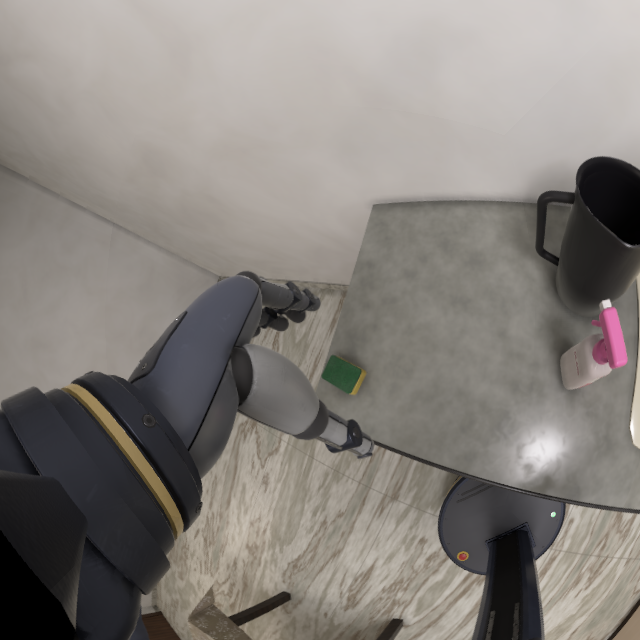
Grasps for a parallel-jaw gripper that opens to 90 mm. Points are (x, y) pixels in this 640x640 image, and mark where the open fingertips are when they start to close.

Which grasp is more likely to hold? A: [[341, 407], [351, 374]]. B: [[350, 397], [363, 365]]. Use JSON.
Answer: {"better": "B", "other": "finger_hits_object"}

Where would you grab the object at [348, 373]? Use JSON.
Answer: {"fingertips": [[338, 390], [353, 359]]}

